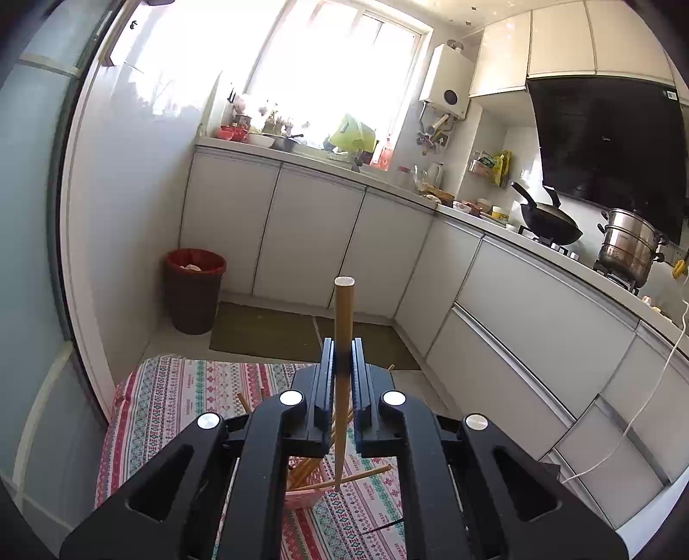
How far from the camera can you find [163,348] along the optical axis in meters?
0.843

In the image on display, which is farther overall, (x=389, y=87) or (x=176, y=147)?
(x=389, y=87)

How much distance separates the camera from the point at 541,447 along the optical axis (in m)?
0.524

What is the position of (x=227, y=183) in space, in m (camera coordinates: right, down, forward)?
(-0.507, -0.426, 1.017)

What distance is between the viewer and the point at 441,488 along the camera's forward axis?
0.143ft

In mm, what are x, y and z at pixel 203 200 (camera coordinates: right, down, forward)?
(-626, -360, 1016)

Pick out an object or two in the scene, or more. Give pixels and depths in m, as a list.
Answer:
- wok (547, 220): 0.837 m
- wooden chopstick (343, 328): 0.111 m
- red bin (194, 289): 0.898 m
- pink holder (302, 496): 0.280 m

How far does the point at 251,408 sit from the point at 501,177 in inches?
70.40

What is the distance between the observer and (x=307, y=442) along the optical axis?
0.217ft

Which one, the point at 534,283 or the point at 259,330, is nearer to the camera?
the point at 534,283

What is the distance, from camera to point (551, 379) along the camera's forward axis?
0.583 metres

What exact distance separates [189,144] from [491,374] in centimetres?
146.4

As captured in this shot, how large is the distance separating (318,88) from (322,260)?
47.48 inches

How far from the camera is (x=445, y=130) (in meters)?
1.603

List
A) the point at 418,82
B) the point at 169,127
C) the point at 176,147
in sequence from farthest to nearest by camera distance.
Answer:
the point at 418,82, the point at 176,147, the point at 169,127

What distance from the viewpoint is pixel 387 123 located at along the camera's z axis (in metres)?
1.638

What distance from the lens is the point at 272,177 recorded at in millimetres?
1060

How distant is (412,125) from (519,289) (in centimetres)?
139.4
